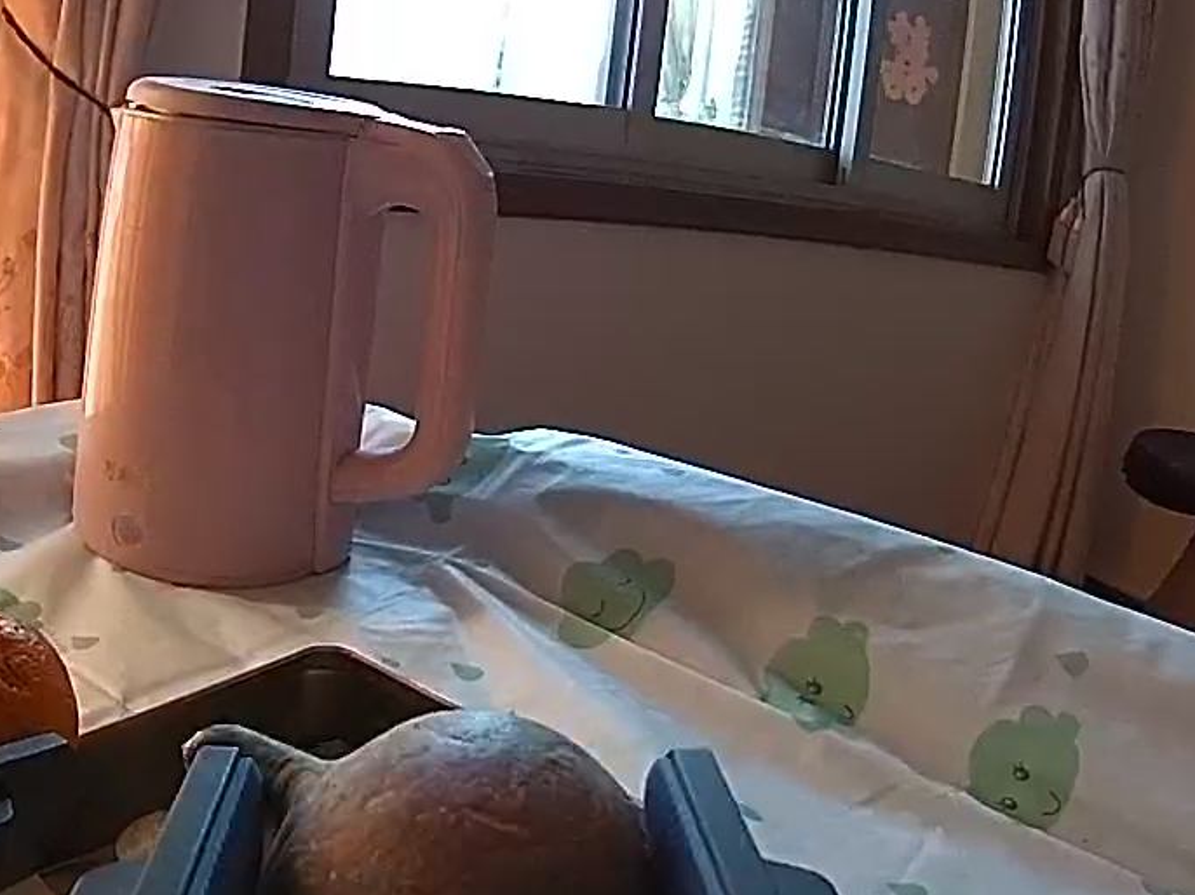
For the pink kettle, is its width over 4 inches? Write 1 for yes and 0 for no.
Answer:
1
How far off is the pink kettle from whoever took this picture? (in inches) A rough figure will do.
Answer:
Somewhere near 16 inches.
